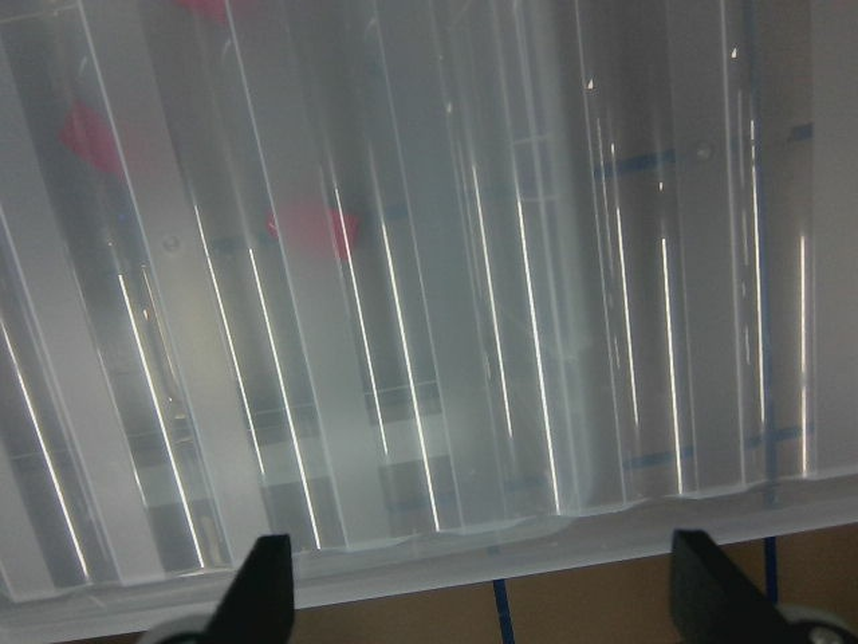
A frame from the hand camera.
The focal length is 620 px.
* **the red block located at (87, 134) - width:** 1 inch
